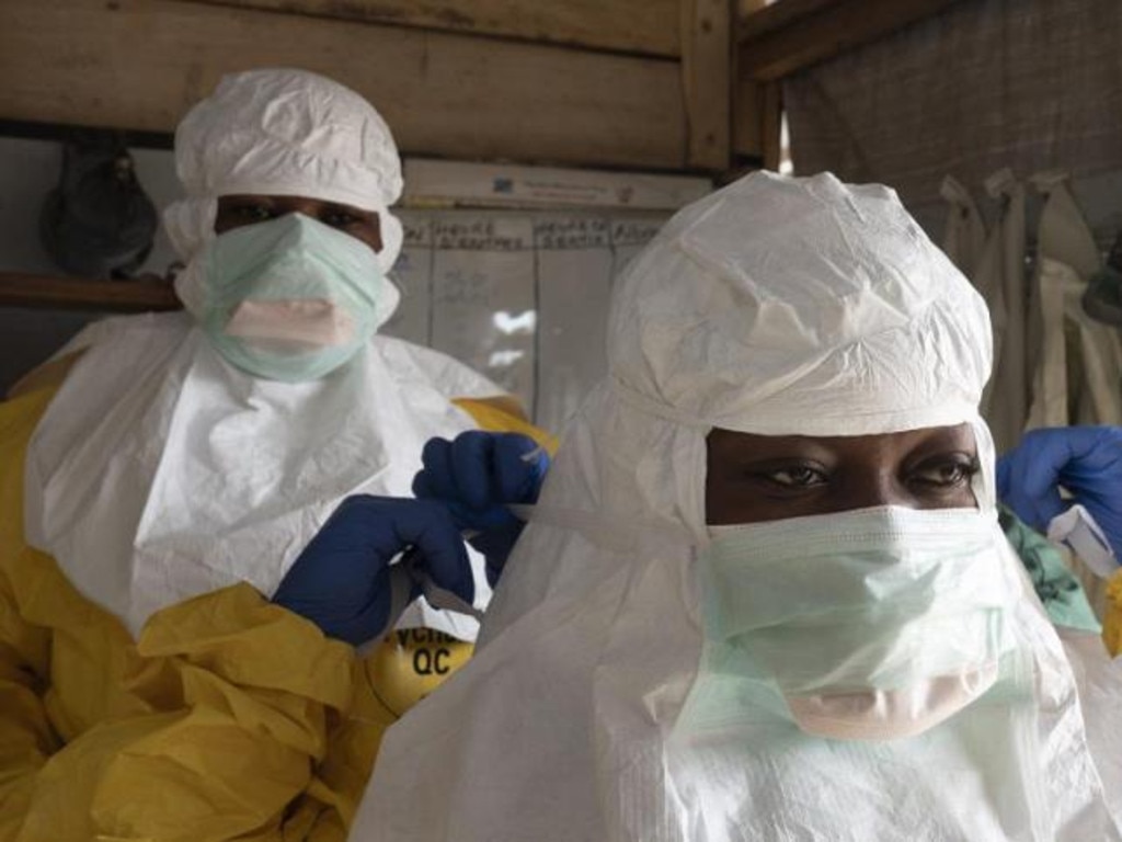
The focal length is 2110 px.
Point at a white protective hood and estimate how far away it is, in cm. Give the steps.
Location: (219, 429)
Edges: (138, 632), (344, 88)
Apparent span = √((344 - 138)² + (632 - 88)²) = 582 px
Actual span ≈ 44.3 cm
Distance from the camera = focal length × actual span / apparent span = 2110 × 44.3 / 582 = 160.6 cm
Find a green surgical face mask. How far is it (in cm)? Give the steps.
Location: (851, 621)
Edges: (703, 648), (1017, 591)
Apparent span = √((1017 - 703)² + (648 - 591)²) = 319 px
Actual span ≈ 17.3 cm
Distance from the camera = focal length × actual span / apparent span = 2110 × 17.3 / 319 = 114.4 cm
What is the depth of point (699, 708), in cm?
116.8
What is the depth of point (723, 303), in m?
1.174
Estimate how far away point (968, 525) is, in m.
1.169
